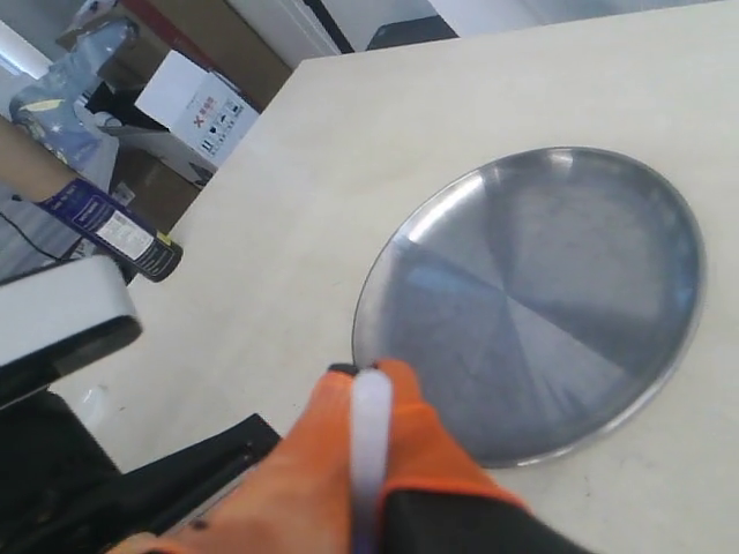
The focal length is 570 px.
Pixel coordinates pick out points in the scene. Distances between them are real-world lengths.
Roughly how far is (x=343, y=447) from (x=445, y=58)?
26.93 inches

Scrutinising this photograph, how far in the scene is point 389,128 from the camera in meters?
0.69

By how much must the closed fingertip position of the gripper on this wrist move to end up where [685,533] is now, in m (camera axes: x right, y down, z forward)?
(0.157, 0.106, 0.161)

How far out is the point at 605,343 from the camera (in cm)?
36.0

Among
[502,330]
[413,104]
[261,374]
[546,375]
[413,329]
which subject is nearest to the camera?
[546,375]

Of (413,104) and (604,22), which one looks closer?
(604,22)

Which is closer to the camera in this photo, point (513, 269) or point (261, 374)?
point (513, 269)

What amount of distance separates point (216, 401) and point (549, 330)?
1.123ft

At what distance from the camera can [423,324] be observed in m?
0.46

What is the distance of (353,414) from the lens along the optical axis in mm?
91

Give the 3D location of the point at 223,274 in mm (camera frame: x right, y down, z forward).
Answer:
(-181, 26, 716)

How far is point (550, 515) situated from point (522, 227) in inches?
8.56

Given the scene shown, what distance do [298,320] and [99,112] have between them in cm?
186.7

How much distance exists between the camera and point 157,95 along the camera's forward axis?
1.61 metres

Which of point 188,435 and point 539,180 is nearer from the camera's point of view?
point 539,180

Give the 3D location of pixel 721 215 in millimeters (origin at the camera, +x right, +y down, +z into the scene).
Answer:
(227, -25, 368)

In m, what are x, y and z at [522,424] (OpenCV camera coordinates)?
(0.098, 0.107, 0.360)

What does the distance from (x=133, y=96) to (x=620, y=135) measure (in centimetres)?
185.0

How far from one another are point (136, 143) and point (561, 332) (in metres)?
1.79

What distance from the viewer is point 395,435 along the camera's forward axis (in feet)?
0.28

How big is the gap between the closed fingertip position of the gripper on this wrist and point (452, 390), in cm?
30.0

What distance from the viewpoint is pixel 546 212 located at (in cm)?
45.4

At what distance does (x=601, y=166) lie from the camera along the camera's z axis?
44.1 centimetres

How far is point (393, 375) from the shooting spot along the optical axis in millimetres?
107

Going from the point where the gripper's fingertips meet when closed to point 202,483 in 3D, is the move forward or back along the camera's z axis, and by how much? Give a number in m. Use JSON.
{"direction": "forward", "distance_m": 0.074}

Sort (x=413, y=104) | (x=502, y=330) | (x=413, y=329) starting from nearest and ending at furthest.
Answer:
(x=502, y=330) < (x=413, y=329) < (x=413, y=104)

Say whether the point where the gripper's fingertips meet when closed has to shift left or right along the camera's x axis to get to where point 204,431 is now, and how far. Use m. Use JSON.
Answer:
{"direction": "left", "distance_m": 0.157}
